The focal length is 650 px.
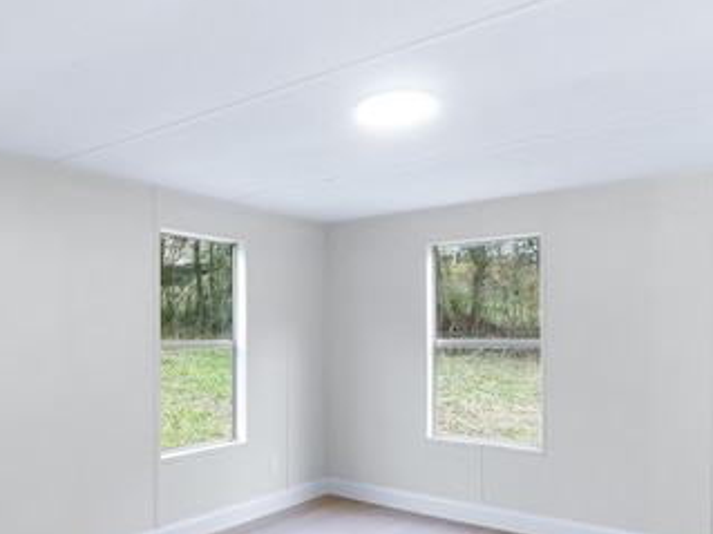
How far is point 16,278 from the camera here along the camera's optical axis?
3.03 meters

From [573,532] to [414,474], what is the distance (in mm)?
1079

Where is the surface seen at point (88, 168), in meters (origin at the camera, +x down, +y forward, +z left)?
(-0.53, 3.38, 1.46)

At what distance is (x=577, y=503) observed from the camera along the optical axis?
163 inches

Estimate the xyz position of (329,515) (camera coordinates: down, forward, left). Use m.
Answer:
(1.77, 4.54, 0.21)

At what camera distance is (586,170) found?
3.85 meters

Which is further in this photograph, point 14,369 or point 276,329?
point 276,329

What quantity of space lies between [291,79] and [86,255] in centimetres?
175

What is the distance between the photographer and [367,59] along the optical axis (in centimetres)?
219

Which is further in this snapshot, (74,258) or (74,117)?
(74,258)

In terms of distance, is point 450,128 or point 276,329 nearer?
point 450,128

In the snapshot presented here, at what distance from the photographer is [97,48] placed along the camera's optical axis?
197cm

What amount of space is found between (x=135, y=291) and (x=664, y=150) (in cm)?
285

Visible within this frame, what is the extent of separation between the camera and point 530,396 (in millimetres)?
4423

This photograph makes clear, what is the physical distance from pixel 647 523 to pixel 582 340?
1.10 m

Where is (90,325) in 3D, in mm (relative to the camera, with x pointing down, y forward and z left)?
(320, 3379, 1470)

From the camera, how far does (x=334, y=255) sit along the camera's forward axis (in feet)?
17.1

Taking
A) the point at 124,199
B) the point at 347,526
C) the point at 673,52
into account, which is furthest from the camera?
the point at 347,526

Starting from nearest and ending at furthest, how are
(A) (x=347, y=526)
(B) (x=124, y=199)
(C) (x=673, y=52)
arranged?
1. (C) (x=673, y=52)
2. (B) (x=124, y=199)
3. (A) (x=347, y=526)

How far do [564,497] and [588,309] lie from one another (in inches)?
46.0

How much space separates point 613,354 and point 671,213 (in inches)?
33.6

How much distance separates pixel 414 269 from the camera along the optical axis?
484cm

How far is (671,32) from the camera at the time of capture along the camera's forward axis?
2.12 metres
